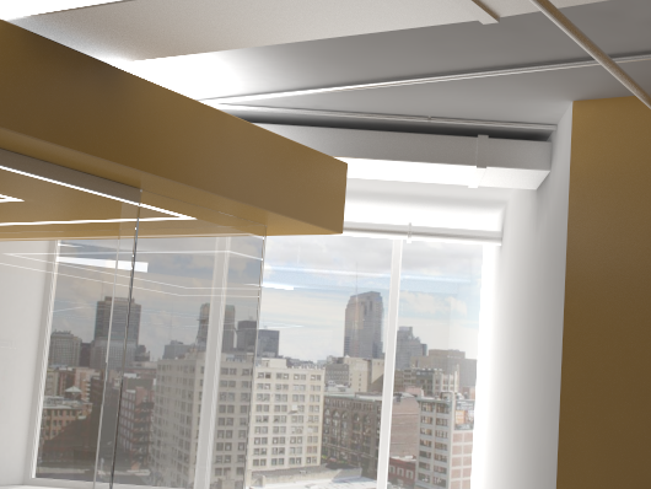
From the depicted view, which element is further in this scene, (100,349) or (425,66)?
(425,66)

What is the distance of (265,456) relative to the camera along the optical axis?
17.4m

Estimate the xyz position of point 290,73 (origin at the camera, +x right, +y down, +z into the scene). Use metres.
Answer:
(-0.30, -1.50, 9.53)

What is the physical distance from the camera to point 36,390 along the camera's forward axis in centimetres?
793

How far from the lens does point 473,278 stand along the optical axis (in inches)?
693

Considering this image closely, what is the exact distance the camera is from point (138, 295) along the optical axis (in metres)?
8.82

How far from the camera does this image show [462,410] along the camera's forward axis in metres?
17.3

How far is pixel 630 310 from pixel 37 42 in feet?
17.1

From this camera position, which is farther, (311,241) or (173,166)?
(311,241)

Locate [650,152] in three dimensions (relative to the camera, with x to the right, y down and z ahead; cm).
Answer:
(278, -78, 925)

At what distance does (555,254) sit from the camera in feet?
33.1

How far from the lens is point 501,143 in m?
10.9

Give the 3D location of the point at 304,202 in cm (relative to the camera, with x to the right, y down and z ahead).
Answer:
(-19, -39, 995)

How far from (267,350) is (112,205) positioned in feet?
30.3

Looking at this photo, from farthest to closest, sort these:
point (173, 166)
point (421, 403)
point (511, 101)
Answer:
1. point (421, 403)
2. point (511, 101)
3. point (173, 166)

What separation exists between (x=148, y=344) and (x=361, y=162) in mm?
3284

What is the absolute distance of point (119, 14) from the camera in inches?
274

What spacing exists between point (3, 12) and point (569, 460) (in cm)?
573

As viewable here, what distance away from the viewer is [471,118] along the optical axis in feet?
34.7

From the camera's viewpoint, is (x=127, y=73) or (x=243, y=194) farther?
(x=243, y=194)

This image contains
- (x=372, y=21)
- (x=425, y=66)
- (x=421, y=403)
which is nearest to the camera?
(x=372, y=21)

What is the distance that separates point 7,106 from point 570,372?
16.8 ft

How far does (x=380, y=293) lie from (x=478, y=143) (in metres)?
7.06
